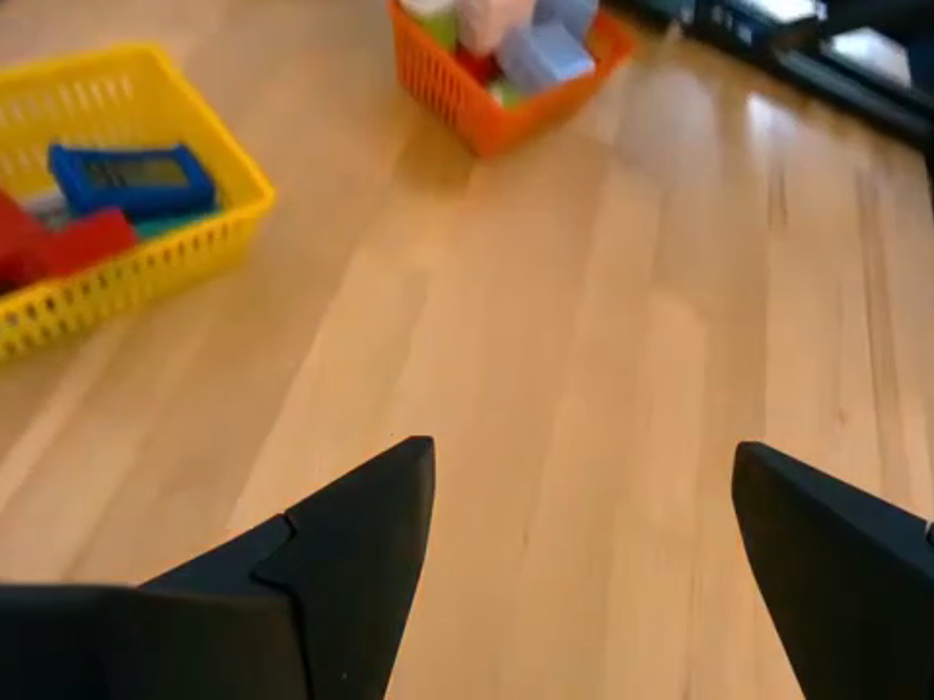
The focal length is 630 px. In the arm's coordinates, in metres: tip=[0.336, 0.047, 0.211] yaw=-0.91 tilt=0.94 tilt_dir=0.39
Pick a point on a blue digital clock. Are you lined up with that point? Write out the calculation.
Blue digital clock: at (131, 179)
Spot straight below the gripper: (385, 628)
Error right in the image ≈ -0.149 m
Error up in the image ≈ 0.184 m
Image right, in the arm's axes = (cos(yaw), sin(yaw)) = (cos(-0.91), sin(-0.91)) = (0.614, -0.790)
Image up, in the arm's axes = (-sin(yaw), cos(yaw)) = (0.790, 0.614)
Move = error right * image right + error up * image up = -0.149 * (0.614, -0.790) + 0.184 * (0.790, 0.614) = (0.054, 0.231) m
New position = tip + move = (0.336, 0.047) + (0.054, 0.231) = (0.390, 0.278) m
Distance to move = sqrt(0.054^2 + 0.231^2) = 0.237 m
Lined up (within 0.02 m)? 0.237 >= 0.02, so no
